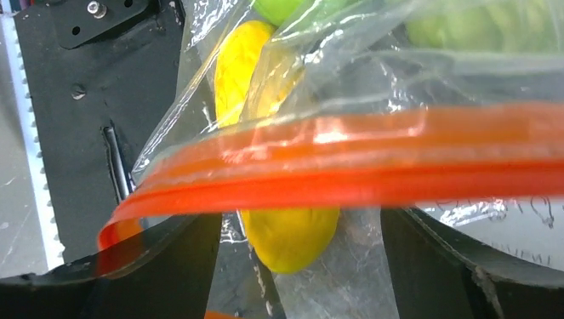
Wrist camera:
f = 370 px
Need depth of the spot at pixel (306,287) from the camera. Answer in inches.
The depth is 7.3in.
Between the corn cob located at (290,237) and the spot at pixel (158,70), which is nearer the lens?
The corn cob located at (290,237) is closer.
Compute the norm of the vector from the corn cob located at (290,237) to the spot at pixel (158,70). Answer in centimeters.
Just about 13.7cm.
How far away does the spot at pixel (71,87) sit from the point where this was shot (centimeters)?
Around 24.1cm.
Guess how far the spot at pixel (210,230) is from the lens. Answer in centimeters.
It's roughly 13.2cm from the lens.
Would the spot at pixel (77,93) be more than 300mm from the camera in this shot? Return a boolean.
false
